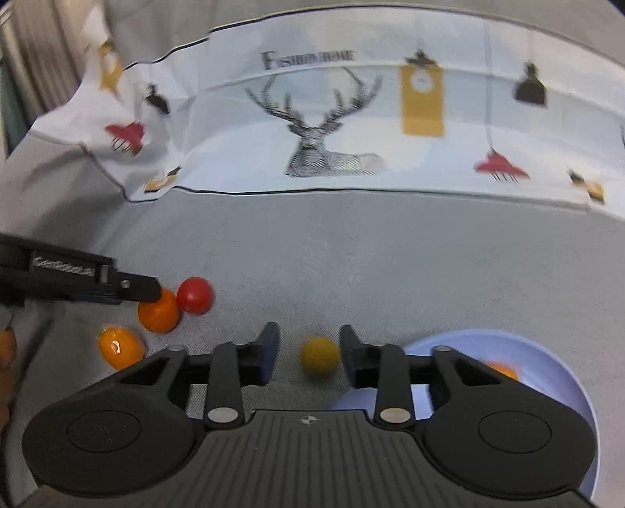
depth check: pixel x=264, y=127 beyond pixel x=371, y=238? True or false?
True.
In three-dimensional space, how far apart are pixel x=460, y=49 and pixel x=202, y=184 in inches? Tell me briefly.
Close to 15.3 inches.
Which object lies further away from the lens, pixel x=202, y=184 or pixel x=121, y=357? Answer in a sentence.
Pixel x=202, y=184 is deeper.
